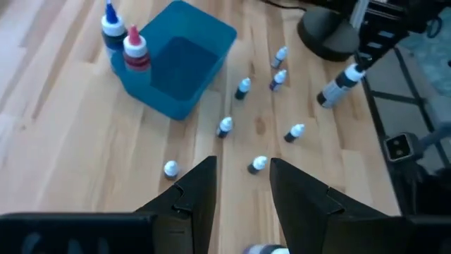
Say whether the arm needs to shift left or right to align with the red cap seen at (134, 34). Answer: Left
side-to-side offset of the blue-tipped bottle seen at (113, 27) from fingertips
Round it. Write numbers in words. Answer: Left sixteen centimetres
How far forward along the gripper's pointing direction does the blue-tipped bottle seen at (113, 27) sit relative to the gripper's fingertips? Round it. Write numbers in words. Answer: Twenty-three centimetres
